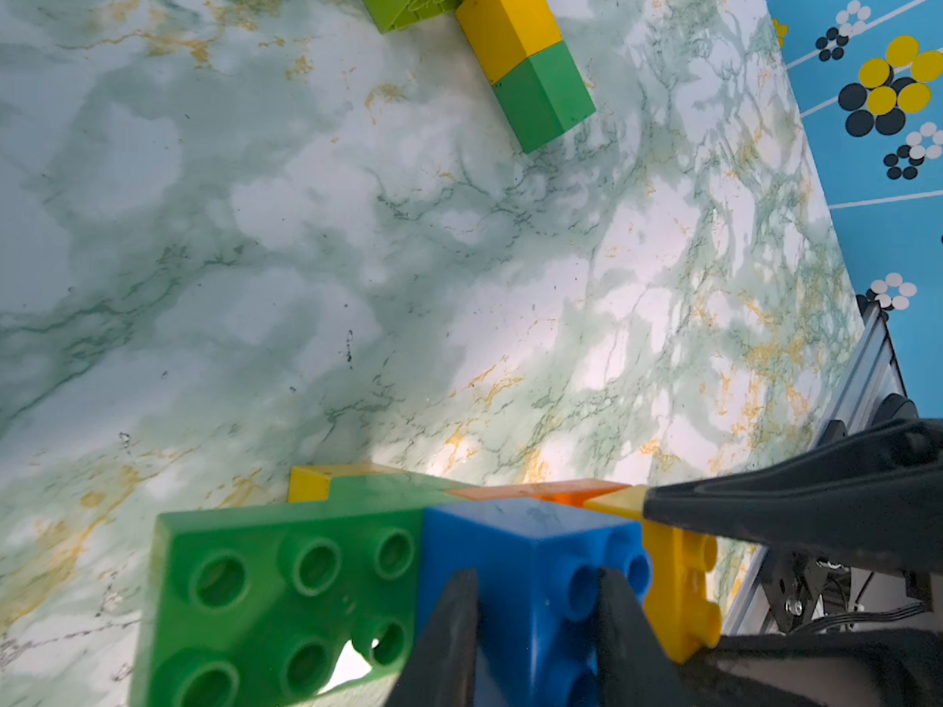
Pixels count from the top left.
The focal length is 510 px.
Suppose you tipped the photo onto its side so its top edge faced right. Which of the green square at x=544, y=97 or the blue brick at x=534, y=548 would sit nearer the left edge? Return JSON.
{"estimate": "the blue brick"}
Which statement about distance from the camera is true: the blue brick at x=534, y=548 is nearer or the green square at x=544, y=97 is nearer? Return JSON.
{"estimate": "the blue brick is nearer"}
